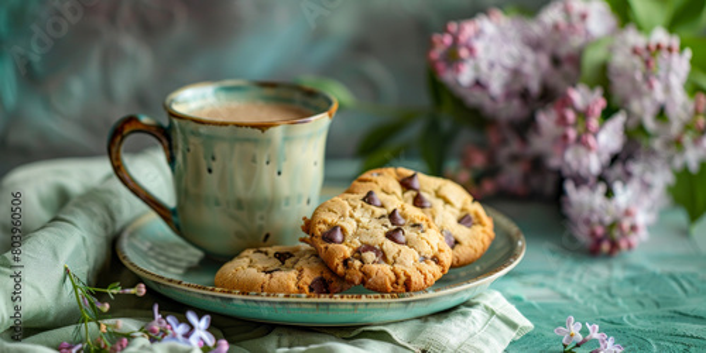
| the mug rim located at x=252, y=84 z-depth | 61 cm |
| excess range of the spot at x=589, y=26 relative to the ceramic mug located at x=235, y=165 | 13 cm |
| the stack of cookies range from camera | 51 cm |
